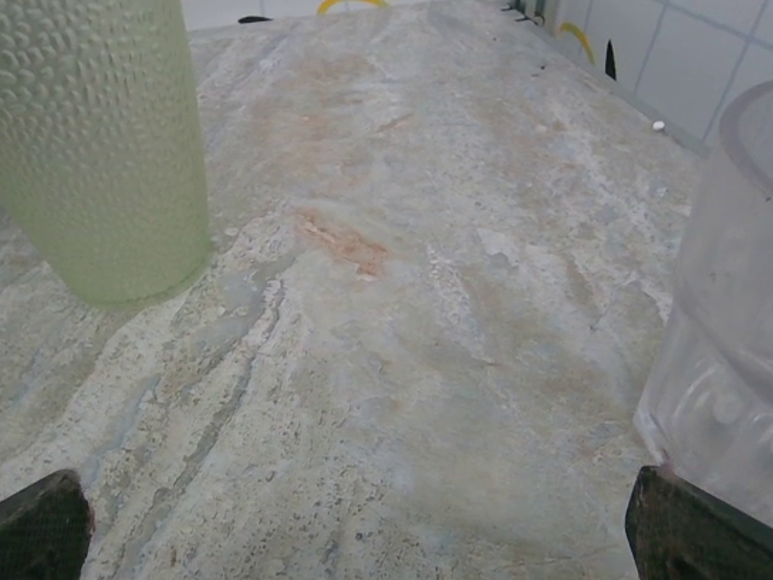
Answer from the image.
the pale green cup seen at (70, 111) forward distance from tips along the gripper's axis: 8.2 cm.
L/R offset from the fingertips to the pale green cup seen at (70, 111): 7.6 cm to the left.
the pale green cup seen at (70, 111) above/below tool axis (wrist cam): 5.3 cm up.
